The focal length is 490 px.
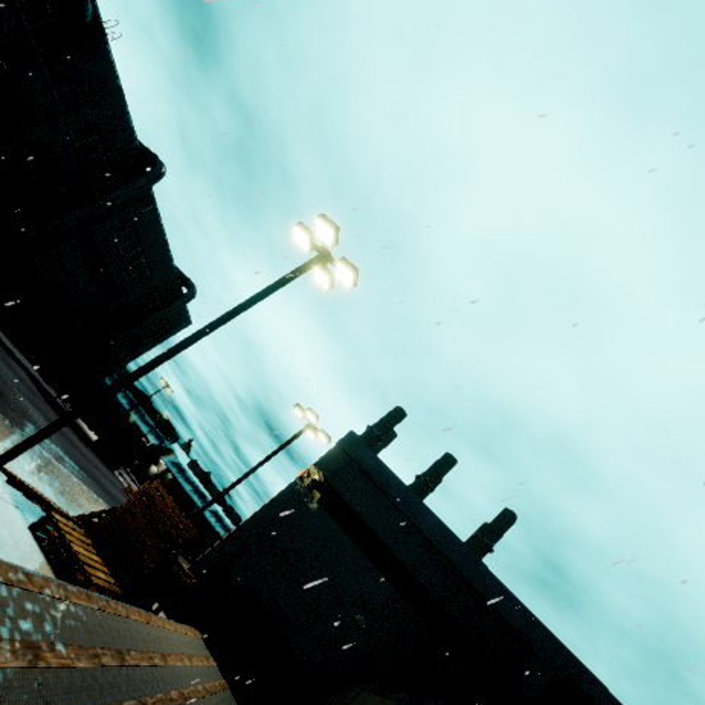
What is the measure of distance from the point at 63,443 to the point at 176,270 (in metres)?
22.3

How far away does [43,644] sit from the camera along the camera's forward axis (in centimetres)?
328

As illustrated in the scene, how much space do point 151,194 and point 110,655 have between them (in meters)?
38.9

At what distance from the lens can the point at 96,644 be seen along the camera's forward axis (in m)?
4.33

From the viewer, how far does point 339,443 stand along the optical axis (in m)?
22.5

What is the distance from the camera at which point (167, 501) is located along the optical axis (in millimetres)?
12334

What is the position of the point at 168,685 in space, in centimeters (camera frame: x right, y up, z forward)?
(-237, -431, 585)

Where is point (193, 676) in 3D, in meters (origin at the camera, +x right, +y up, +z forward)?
(-2.63, -5.35, 7.52)

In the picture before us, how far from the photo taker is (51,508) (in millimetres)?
9973

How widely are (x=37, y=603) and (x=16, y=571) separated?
1.07ft

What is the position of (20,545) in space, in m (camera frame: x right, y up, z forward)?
(-6.42, -3.74, 8.63)

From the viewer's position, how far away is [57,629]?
3.69 metres

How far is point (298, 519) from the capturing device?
2058 cm

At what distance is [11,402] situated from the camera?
19912mm

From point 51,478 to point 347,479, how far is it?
469 inches

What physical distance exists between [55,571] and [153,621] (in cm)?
387

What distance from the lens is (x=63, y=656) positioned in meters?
3.47

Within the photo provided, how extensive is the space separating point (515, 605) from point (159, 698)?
1779cm
